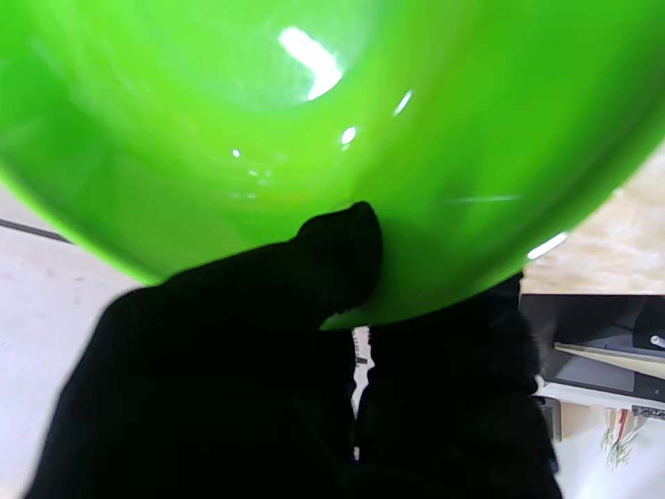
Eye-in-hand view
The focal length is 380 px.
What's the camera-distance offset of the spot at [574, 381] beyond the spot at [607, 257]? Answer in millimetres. 1313 millimeters.
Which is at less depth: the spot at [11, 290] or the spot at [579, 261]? Going with the spot at [579, 261].
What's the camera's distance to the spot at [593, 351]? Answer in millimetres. Around 1350 millimeters.
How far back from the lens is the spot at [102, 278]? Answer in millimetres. It's 478 millimeters away.
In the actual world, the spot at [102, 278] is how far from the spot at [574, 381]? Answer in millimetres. Looks like 1869 millimeters.
